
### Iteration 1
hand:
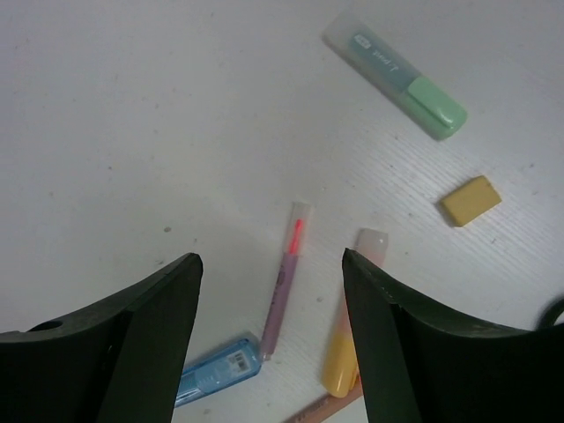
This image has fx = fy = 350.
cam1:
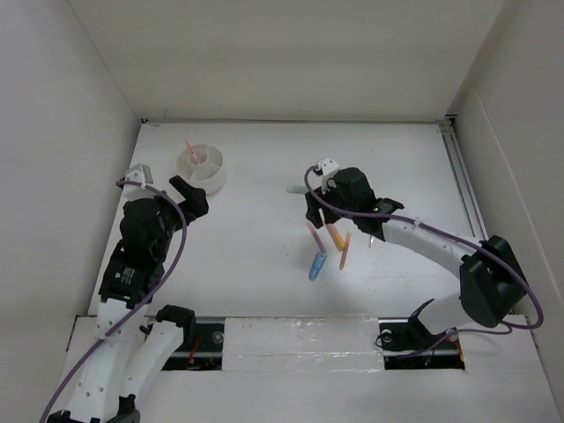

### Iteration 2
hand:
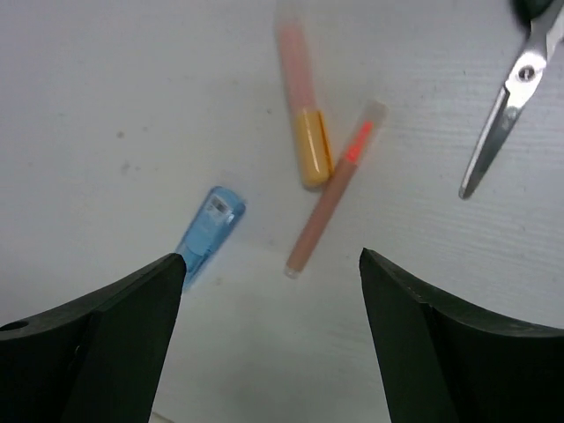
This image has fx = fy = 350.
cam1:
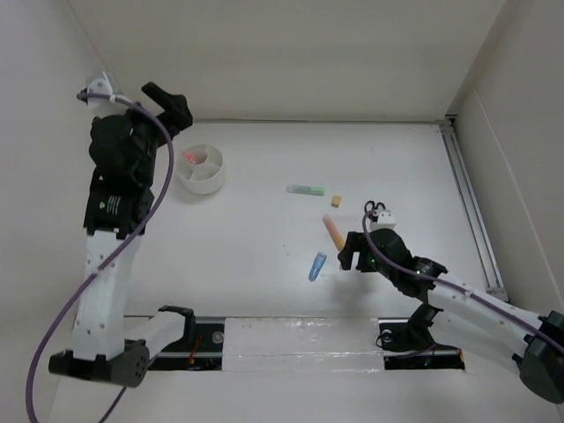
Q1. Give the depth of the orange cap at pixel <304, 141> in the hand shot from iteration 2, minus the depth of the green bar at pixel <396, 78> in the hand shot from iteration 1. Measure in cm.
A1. -3.3cm

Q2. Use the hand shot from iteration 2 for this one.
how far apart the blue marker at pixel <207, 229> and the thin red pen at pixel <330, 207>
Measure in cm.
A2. 8.4cm

